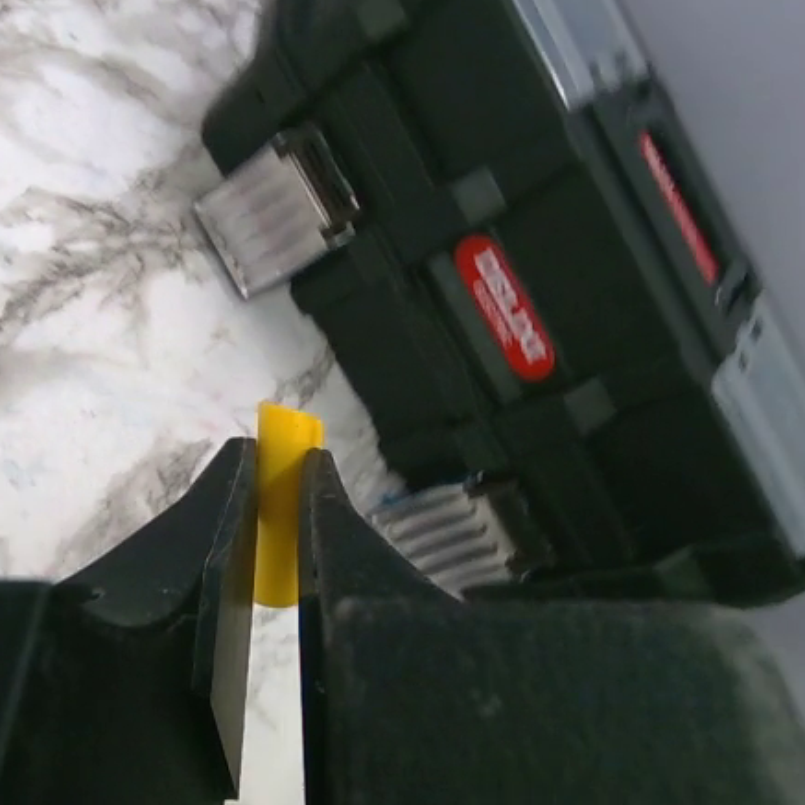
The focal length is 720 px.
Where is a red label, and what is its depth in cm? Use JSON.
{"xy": [485, 268], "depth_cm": 37.1}
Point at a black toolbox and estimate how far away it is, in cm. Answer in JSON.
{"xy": [538, 299], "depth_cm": 36.4}
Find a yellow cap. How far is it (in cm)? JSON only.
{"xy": [288, 433], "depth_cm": 14.1}
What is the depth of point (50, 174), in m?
0.388
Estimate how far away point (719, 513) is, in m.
0.355
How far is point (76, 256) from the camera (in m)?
0.383
